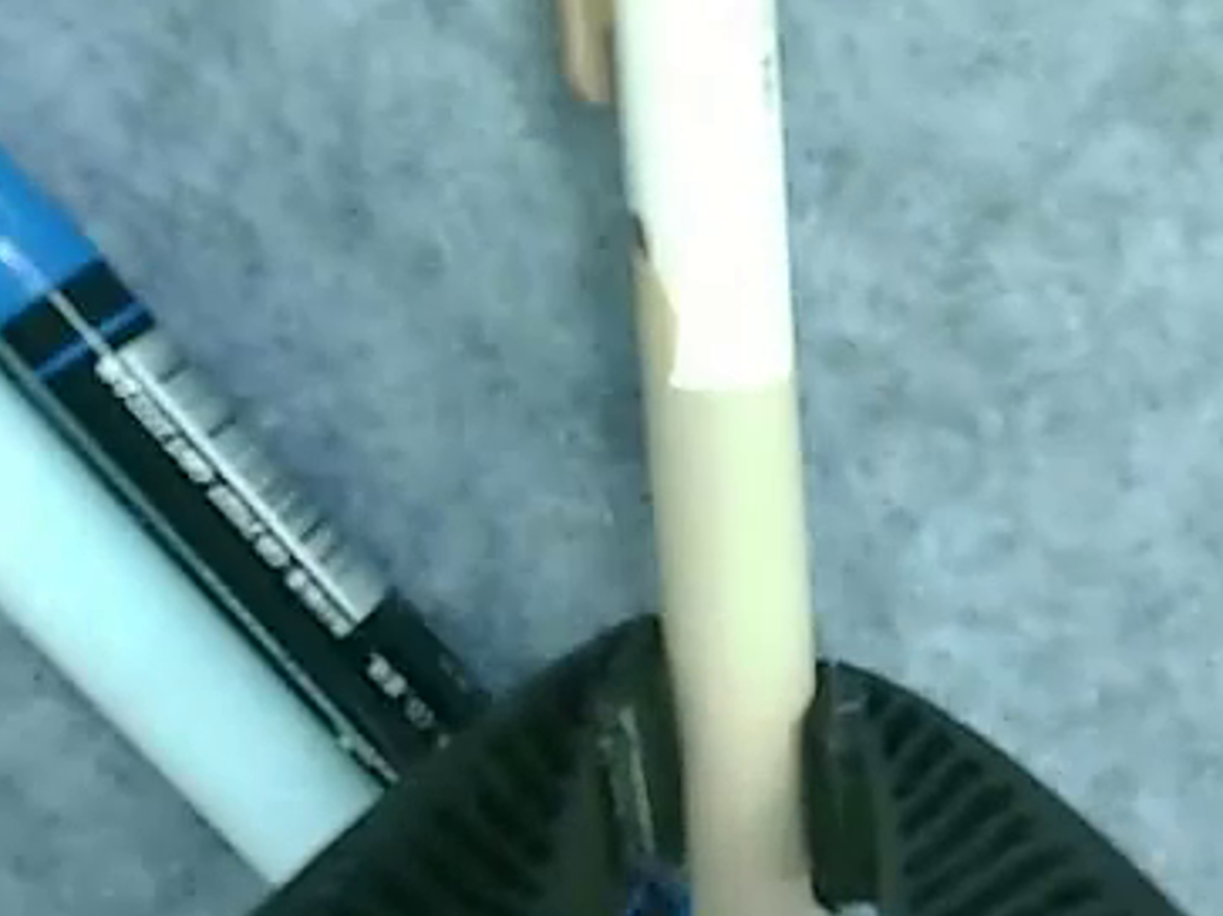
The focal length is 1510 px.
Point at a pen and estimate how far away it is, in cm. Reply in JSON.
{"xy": [5, 254], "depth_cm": 11.1}
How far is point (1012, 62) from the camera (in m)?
0.12
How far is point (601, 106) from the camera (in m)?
0.12
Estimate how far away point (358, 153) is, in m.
0.12
